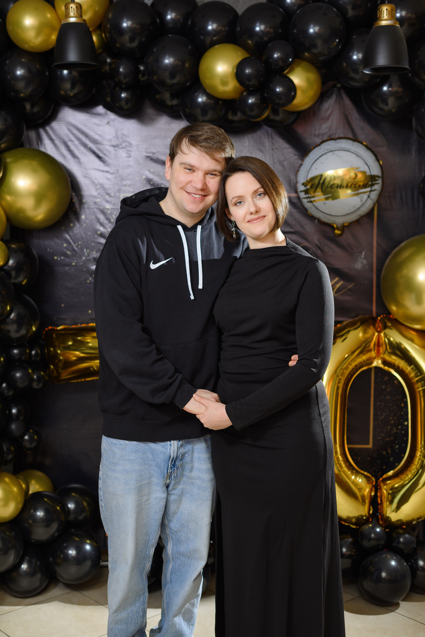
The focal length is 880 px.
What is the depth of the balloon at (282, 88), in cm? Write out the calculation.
Edges: (279, 74), (279, 107)
Actual span ≈ 12.9 cm
Span in the image = 107 - 74 = 33 px
Depth = focal length · actual span / span in the image = 880 · 12.9 / 33 = 344.0 cm
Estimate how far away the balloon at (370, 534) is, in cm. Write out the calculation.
Edges: (365, 523), (378, 550)
Actual span ≈ 12.0 cm
Span in the image = √((378 - 365)² + (550 - 523)²) = 30 px
Depth = focal length · actual span / span in the image = 880 · 12.0 / 30 = 352.0 cm
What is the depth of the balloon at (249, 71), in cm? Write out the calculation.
Edges: (250, 56), (250, 89)
Actual span ≈ 12.7 cm
Span in the image = 89 - 56 = 33 px
Depth = focal length · actual span / span in the image = 880 · 12.7 / 33 = 338.7 cm
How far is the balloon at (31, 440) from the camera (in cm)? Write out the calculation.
Edges: (37, 430), (22, 449)
Actual span ≈ 10.1 cm
Span in the image = √((37 - 22)² + (449 - 430)²) = 24 px
Depth = focal length · actual span / span in the image = 880 · 10.1 / 24 = 370.3 cm
